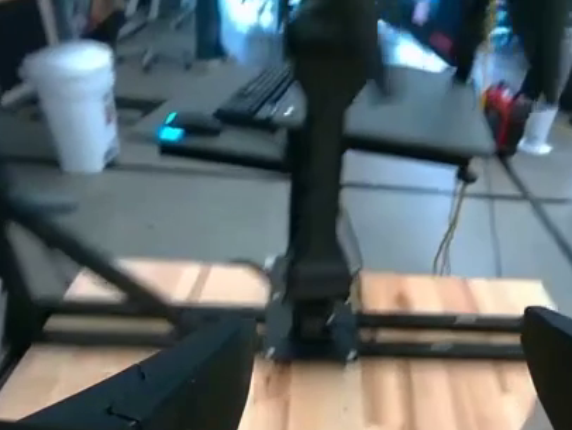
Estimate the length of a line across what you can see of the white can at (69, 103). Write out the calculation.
Actual span ~ 67.7 cm
Edges: (66, 43), (73, 172)
Apparent span = sqrt((73 - 66)**2 + (172 - 43)**2) = 129 px
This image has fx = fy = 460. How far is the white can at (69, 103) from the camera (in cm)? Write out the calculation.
Depth = focal length * actual span / apparent span = 460 * 67.7 / 129 = 241.4 cm
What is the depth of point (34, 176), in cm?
247.2
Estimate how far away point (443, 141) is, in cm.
91.2
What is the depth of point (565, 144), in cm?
376.0
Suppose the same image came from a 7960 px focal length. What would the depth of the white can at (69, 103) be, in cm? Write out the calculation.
Depth = focal length * actual span / apparent span = 7960 * 67.7 / 129 = 4177.5 cm
